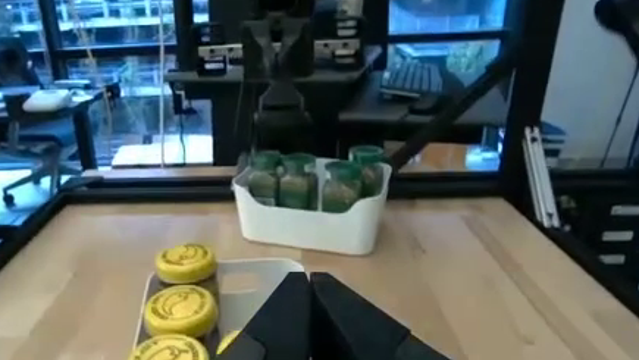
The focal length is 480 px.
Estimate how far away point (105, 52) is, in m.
3.387
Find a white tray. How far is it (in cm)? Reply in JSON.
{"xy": [312, 229], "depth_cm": 60.5}
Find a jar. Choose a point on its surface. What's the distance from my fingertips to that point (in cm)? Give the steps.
Where the fingertips would meet: at (293, 295), depth ≈ 11.0 cm
Jar: at (341, 193), depth ≈ 58.4 cm
Ahead = object depth − fingertip depth = 58.4 − 11.0 = 47.4 cm
Right of the fingertips ≈ 10.2 cm
Down from the fingertips ≈ -4.2 cm
Total distance = √(ahead² + right² + down²) = √(47.4² + 10.2² + (-4.2)²) = 48.7 cm
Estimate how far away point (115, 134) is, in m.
3.585
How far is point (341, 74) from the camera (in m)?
1.086
